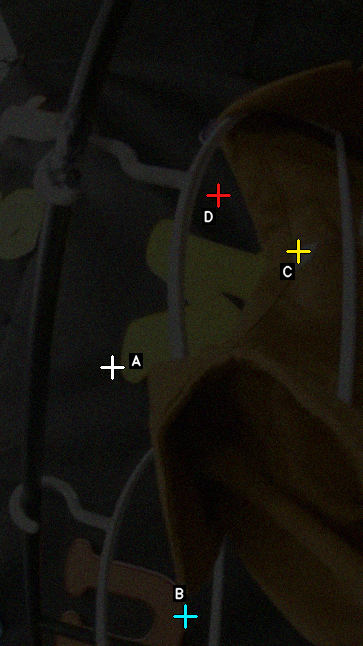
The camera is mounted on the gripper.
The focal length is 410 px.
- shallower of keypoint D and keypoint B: Keypoint B.
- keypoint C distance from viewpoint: 194 mm.
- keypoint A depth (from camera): 652 mm.
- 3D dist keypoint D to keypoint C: 537 mm.
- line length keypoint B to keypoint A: 450 mm.
